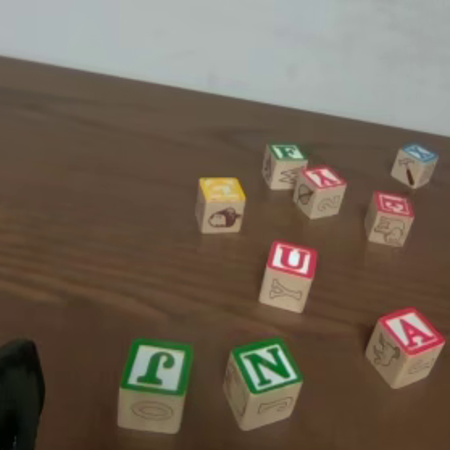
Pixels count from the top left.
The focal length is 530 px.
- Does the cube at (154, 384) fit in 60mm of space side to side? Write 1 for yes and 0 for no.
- 1
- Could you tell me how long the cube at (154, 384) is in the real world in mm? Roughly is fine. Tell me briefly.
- around 42mm
